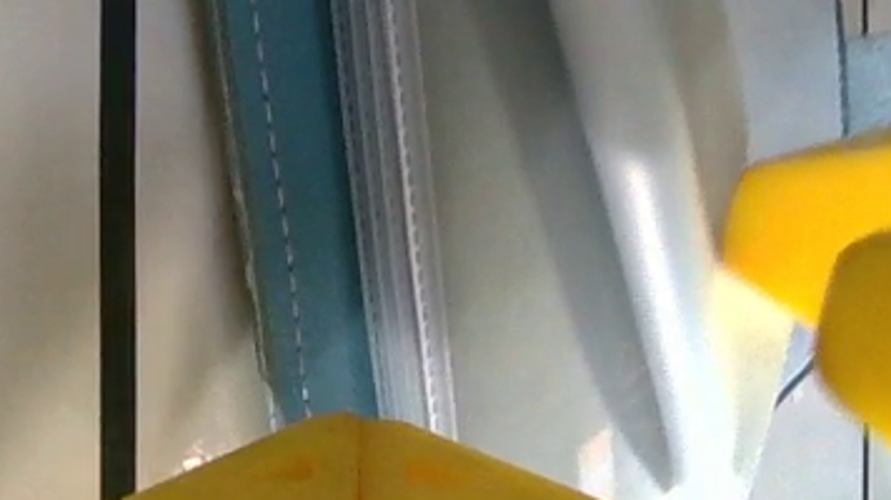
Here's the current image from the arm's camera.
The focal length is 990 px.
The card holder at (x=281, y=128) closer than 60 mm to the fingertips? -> yes
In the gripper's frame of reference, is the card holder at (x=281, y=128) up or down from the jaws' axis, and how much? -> 26 mm up
